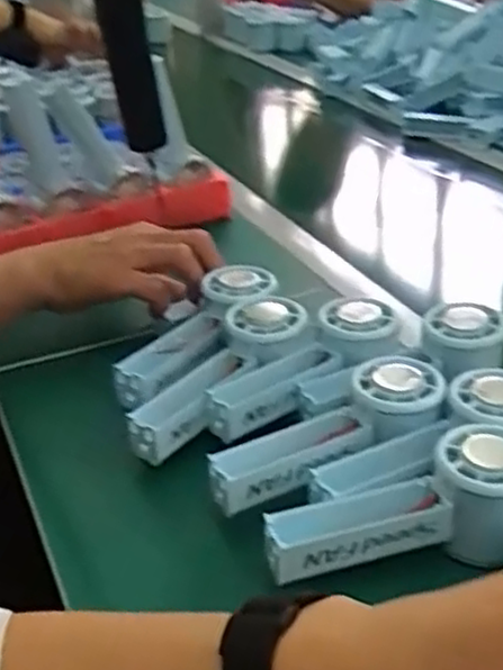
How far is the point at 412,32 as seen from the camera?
1.363 metres

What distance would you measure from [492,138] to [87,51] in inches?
23.16

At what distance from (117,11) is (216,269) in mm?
200

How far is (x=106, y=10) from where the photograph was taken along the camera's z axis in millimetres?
604

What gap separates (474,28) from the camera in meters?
1.264

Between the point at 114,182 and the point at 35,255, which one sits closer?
the point at 35,255

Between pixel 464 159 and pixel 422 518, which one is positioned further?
pixel 464 159

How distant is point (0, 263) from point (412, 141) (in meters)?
0.675

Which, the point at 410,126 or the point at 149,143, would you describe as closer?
the point at 149,143

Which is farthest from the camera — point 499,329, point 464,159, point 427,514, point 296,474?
point 464,159

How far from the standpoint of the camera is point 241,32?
1.648 m

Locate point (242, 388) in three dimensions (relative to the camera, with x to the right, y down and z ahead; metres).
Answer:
(-0.006, 0.035, 0.522)

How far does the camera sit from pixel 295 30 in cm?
157.0

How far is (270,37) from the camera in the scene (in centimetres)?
160.0

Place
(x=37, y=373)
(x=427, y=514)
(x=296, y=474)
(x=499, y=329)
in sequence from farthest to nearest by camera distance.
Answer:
(x=37, y=373) → (x=499, y=329) → (x=296, y=474) → (x=427, y=514)

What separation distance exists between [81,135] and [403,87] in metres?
0.620

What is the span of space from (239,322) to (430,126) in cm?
64.8

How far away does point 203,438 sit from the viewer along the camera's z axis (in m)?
0.516

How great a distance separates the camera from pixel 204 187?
2.744ft

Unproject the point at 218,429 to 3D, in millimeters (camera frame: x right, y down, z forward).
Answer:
(-21, 61, 511)

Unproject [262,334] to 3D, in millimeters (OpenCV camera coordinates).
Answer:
(8, 0, 543)

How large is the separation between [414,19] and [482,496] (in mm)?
1157

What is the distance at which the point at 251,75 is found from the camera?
1.701 m
